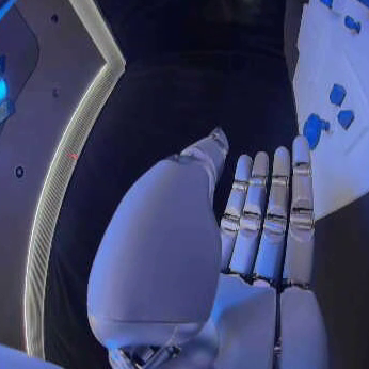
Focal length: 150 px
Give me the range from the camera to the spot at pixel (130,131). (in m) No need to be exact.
0.98 meters
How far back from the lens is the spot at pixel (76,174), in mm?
1114 millimeters
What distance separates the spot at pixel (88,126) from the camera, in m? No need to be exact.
1.19 meters
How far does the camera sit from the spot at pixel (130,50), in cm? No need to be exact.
128 centimeters
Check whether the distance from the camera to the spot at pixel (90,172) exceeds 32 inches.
yes
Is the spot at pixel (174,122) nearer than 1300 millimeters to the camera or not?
yes
